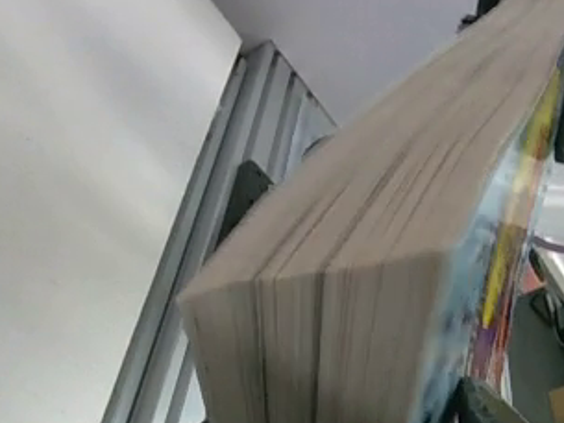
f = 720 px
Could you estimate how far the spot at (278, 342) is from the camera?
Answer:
roughly 9.3 centimetres
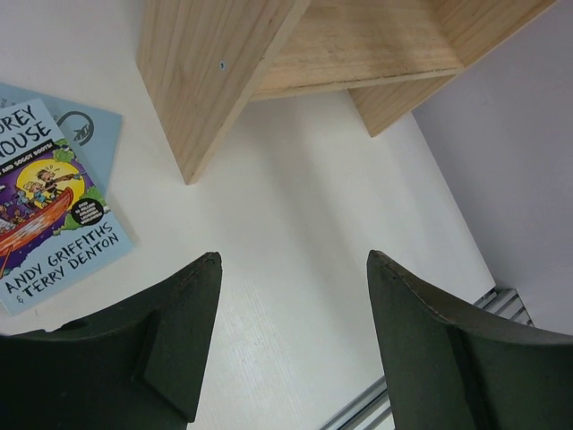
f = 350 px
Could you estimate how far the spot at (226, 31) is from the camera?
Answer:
roughly 29.3 centimetres
